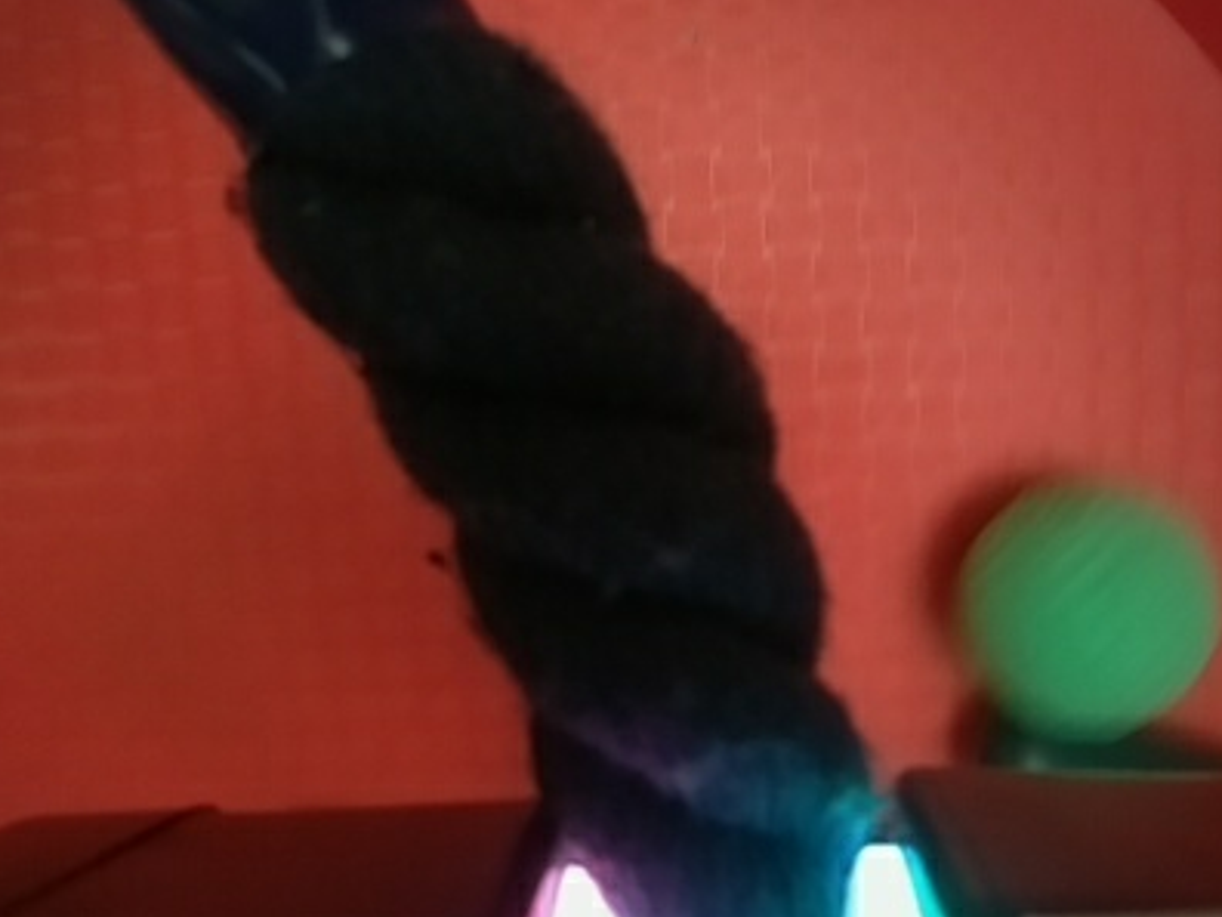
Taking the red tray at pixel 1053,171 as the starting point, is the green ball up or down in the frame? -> down
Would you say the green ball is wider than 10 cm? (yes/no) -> No
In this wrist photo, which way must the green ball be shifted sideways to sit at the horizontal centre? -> left
